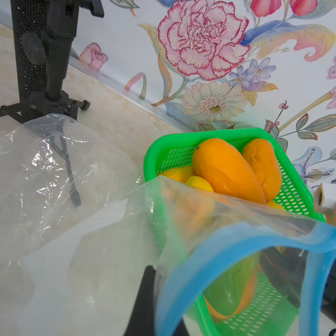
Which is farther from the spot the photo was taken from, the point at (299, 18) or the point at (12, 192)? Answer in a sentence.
The point at (299, 18), it's more distant.
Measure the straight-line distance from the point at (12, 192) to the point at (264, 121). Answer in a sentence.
I get 49.0 centimeters.
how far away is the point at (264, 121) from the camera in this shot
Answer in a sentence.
It's about 46.4 centimeters away.
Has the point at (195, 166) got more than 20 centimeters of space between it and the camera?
Yep
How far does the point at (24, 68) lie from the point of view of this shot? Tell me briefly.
21.4 centimeters.
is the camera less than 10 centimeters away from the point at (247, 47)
Nope
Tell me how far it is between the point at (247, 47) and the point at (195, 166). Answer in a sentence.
The distance is about 22.2 centimeters.
